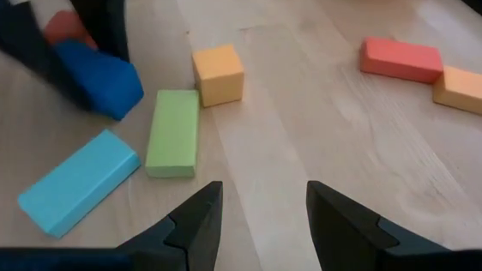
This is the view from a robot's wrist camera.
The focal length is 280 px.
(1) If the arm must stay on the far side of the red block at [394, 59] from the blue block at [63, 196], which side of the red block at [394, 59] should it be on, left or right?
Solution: right
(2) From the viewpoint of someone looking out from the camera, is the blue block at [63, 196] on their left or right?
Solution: left
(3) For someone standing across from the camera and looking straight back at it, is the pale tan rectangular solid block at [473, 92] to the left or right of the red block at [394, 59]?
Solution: left
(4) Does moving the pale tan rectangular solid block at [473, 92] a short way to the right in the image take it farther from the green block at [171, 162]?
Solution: yes
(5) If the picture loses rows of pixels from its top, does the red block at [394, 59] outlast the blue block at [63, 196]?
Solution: no
